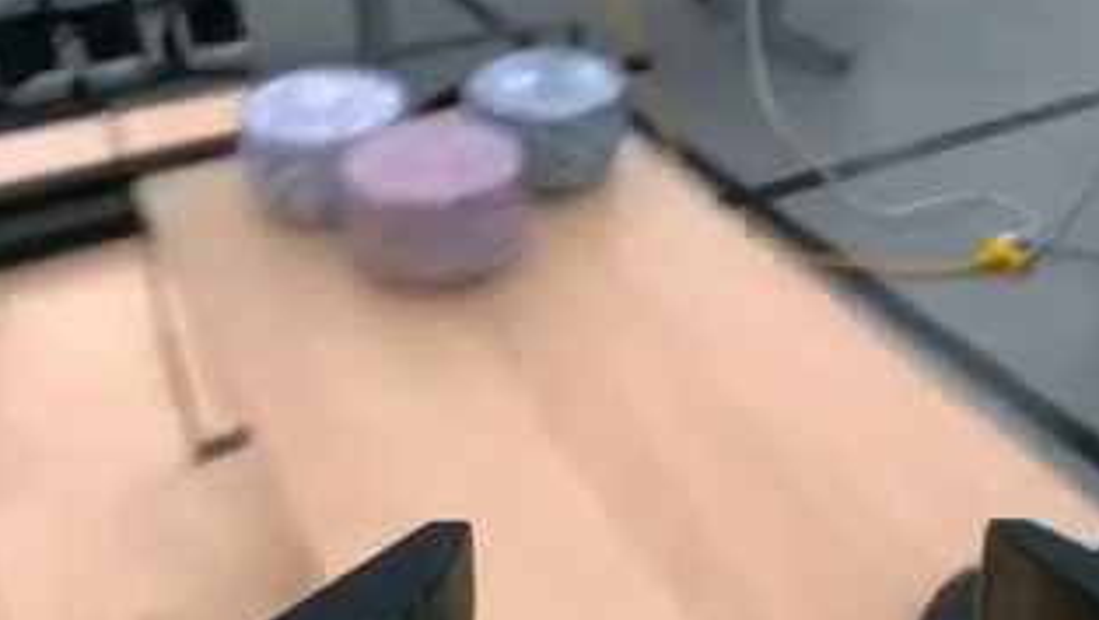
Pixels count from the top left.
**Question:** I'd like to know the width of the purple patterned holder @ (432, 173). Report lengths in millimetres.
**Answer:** Something like 60 mm.

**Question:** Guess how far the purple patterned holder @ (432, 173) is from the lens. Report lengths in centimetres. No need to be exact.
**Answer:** That's 38 cm.

